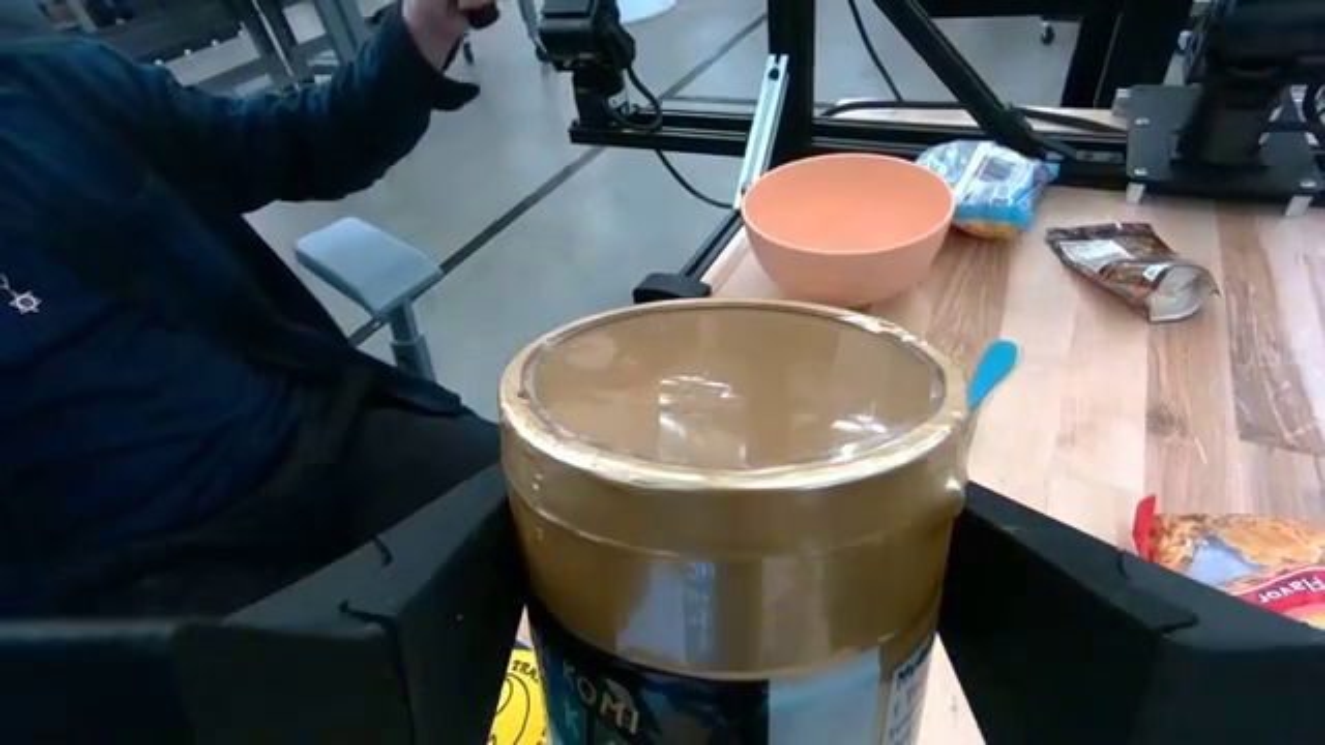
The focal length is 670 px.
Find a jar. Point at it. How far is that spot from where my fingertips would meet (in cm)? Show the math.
Where the fingertips would meet: pixel (727, 489), depth ≈ 10.9 cm
Jar: pixel (729, 518), depth ≈ 6.3 cm
Ahead = object depth − fingertip depth = 6.3 − 10.9 = -4.6 cm
Right of the fingertips ≈ -0.4 cm
Down from the fingertips ≈ -0.5 cm
Distance = √(ahead² + right² + down²) = √((-4.6)² + (-0.4)² + (-0.5)²) = 4.6 cm
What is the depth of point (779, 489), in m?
0.062
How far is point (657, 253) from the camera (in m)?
2.244
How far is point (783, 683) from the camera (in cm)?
7.0
